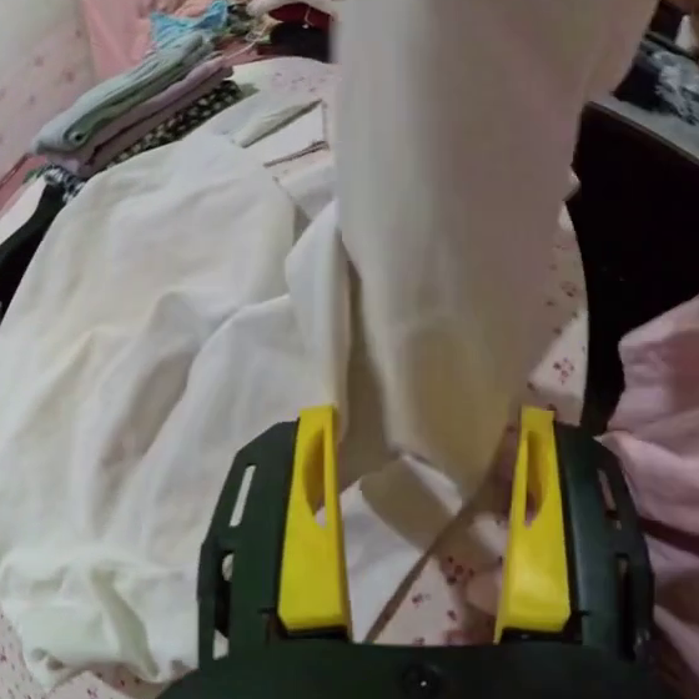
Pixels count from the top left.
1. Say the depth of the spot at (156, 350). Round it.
12 inches
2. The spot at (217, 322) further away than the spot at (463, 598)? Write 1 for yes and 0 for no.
1
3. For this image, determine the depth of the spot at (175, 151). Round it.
20 inches
